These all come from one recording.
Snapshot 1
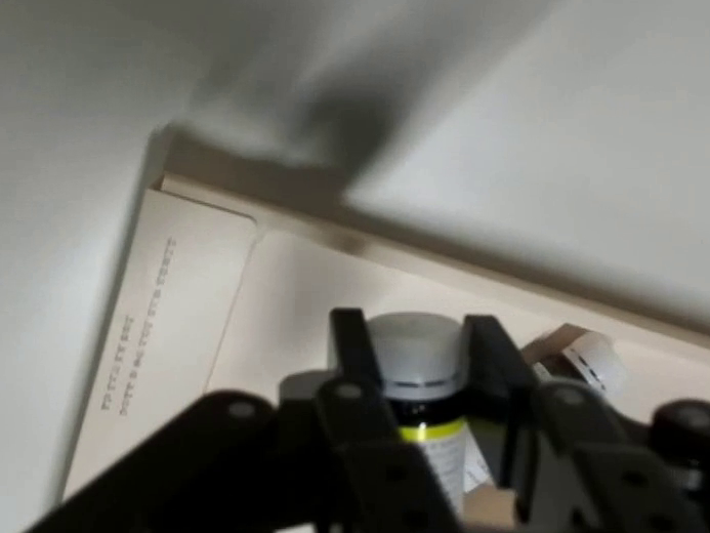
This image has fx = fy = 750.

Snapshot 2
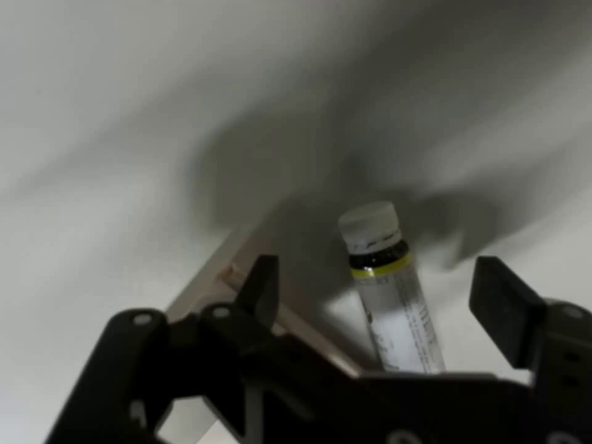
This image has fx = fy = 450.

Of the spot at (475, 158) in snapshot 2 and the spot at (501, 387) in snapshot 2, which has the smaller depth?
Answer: the spot at (501, 387) in snapshot 2
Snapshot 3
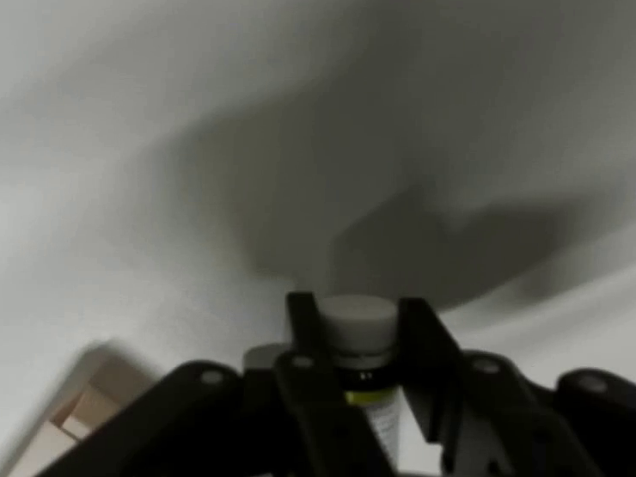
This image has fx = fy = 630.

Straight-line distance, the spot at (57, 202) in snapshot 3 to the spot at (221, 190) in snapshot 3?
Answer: approx. 4.7 cm
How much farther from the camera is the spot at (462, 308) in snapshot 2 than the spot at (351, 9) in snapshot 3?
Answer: 2.9 cm
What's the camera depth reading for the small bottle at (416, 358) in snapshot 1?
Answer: approx. 15.5 cm
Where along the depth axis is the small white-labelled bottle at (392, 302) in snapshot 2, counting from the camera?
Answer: approx. 17.0 cm
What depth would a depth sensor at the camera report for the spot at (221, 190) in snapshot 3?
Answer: approx. 17.6 cm
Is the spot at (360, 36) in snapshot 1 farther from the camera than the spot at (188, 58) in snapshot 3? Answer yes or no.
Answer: yes
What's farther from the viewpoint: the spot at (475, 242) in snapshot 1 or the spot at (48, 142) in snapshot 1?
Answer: the spot at (475, 242) in snapshot 1
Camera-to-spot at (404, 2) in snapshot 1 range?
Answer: approx. 24.1 cm
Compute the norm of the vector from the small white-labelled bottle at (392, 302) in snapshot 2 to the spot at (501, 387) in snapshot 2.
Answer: approx. 7.7 cm
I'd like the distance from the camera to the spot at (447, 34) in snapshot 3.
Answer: approx. 17.2 cm
